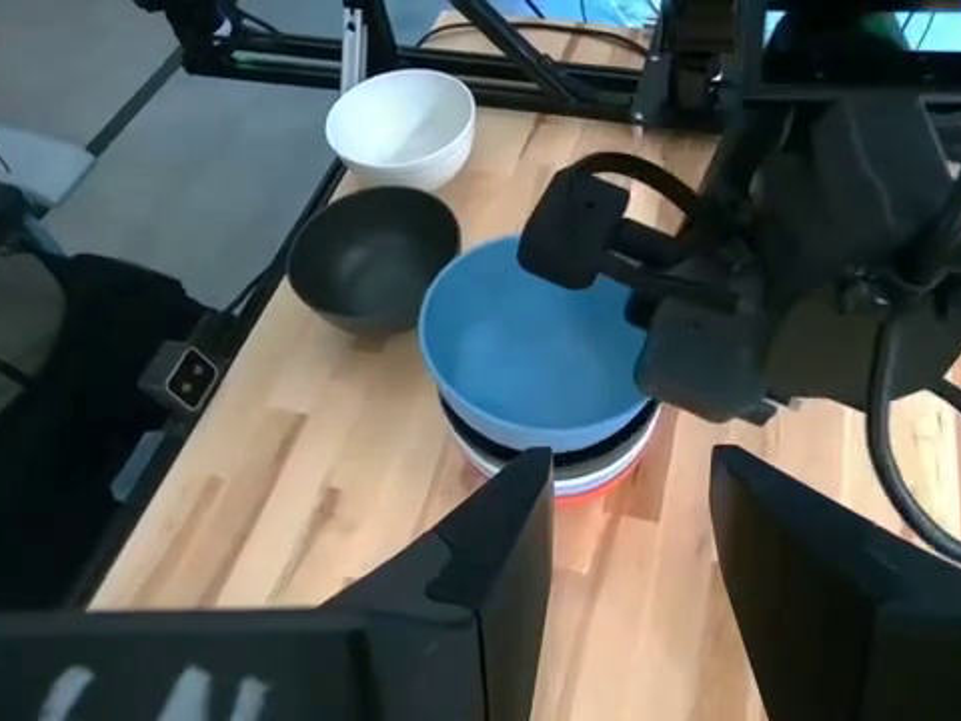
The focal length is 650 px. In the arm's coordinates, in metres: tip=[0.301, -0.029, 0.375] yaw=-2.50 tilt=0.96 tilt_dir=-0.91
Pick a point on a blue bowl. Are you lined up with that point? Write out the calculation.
Blue bowl: pixel (529, 343)
Where the gripper would land if lowered straight down: below the image
Error right in the image ≈ -0.049 m
Error up in the image ≈ 0.198 m
Image right, in the arm's axes = (cos(yaw), sin(yaw)) = (cos(-2.50), sin(-2.50)) = (-0.801, -0.598)
Image up, in the arm's axes = (-sin(yaw), cos(yaw)) = (0.598, -0.801)
Move = error right × image right + error up × image up = -0.049 × (-0.801, -0.598) + 0.198 × (0.598, -0.801) = (0.158, -0.129) m
Goal = tip + move = (0.301, -0.029) + (0.158, -0.129) = (0.459, -0.158) m
Distance to move = √(0.158² + (-0.129)²) = 0.204 m
Lined up (within 0.02 m)? 0.204 ≥ 0.02, so no
